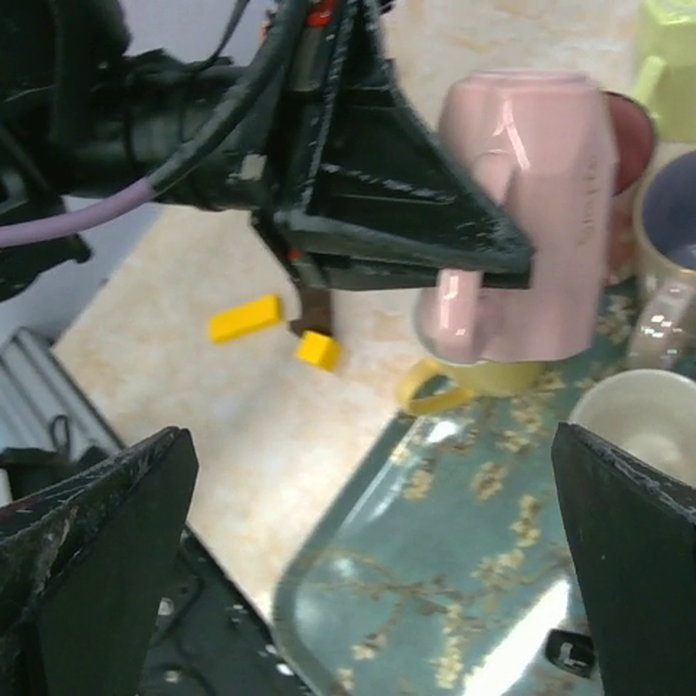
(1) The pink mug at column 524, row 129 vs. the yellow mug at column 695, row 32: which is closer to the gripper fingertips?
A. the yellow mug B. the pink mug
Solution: B. the pink mug
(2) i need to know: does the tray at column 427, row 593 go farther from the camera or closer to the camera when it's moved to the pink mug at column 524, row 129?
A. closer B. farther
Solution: A. closer
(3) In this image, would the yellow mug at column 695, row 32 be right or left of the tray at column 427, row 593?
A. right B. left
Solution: A. right
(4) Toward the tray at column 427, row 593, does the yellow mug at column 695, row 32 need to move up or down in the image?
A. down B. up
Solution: A. down
